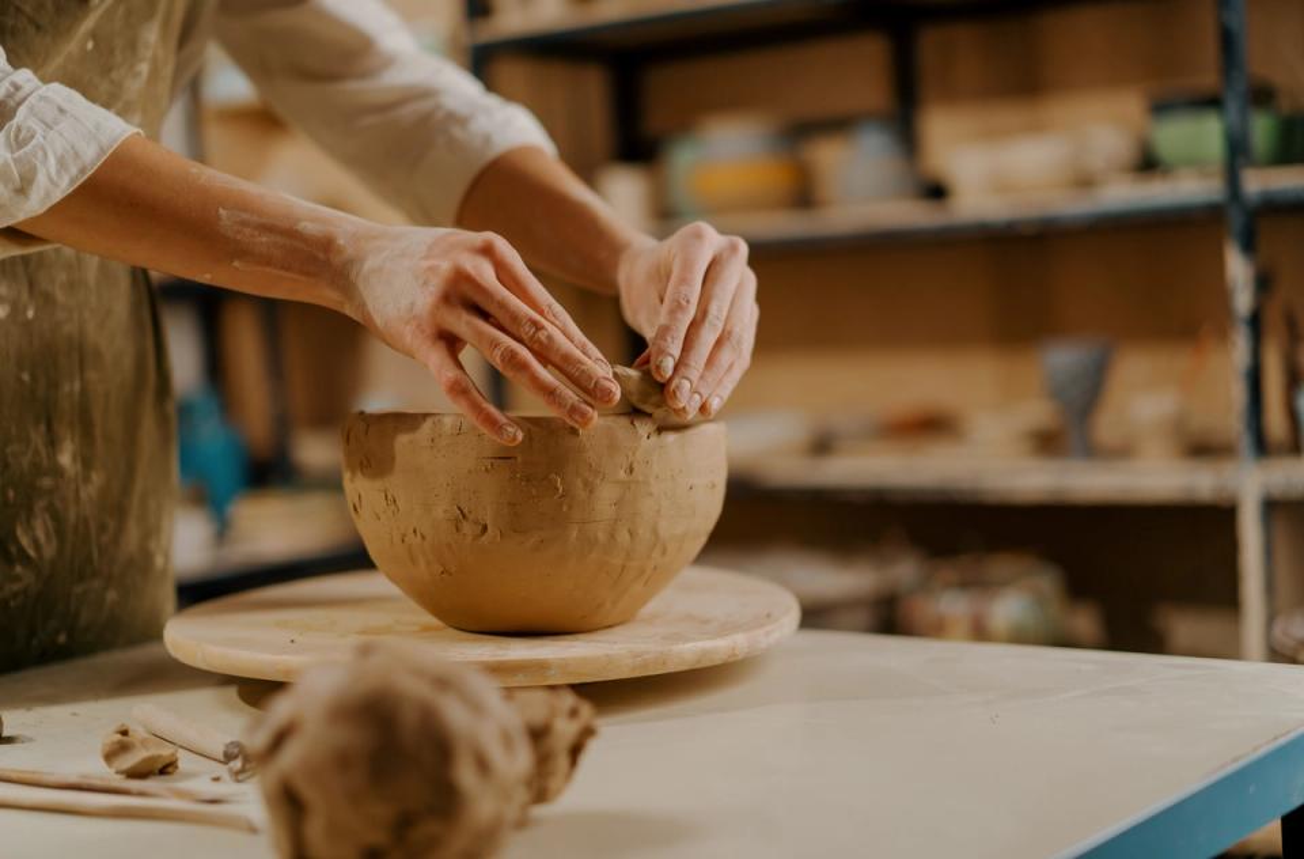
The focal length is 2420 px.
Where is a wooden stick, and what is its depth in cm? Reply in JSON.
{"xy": [196, 738], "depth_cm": 119.5}
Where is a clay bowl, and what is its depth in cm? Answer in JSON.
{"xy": [531, 515], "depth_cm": 125.2}
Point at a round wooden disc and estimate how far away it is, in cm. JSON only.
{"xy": [511, 659], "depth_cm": 121.2}
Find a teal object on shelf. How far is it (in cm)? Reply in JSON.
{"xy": [211, 451], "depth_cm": 269.1}
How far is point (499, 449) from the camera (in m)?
1.250
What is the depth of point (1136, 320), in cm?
249.9
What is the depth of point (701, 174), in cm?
252.9
